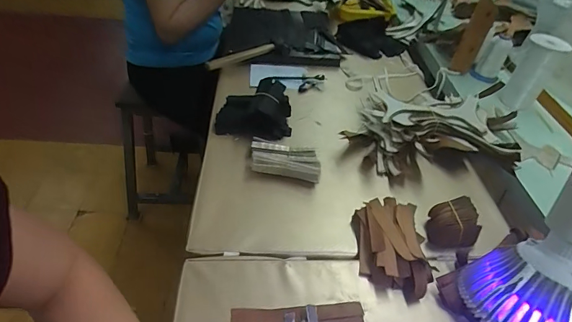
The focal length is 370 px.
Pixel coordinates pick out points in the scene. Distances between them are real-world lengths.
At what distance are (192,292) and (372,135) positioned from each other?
43.1 cm

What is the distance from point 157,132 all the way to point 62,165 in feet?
1.717

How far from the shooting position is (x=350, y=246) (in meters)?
0.551

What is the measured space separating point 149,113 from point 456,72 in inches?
32.52

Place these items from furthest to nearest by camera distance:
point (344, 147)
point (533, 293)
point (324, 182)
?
point (344, 147)
point (324, 182)
point (533, 293)

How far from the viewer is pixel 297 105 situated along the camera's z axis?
2.477 feet

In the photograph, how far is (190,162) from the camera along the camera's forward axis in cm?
141.4

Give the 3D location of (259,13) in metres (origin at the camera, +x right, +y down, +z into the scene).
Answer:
(-0.070, -0.390, 0.975)

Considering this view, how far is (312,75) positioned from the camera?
830 mm

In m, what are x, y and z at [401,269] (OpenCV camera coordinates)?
(0.153, 0.144, 0.491)

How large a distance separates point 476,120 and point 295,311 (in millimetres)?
536

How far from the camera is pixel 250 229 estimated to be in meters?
0.557

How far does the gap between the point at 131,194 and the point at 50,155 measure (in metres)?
0.450

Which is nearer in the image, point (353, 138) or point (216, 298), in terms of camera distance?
point (216, 298)

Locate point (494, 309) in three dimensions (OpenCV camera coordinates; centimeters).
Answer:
(12.3, 8.8, 21.8)

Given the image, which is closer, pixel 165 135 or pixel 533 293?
pixel 533 293

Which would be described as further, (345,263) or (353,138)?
(353,138)

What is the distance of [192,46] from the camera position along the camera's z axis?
84.3cm

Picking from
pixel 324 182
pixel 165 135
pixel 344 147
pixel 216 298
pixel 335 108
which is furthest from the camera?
pixel 165 135

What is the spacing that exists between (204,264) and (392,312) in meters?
0.258

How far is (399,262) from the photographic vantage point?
49.7 cm

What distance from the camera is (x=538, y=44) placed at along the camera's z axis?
2.483ft

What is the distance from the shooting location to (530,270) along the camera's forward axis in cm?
21.6
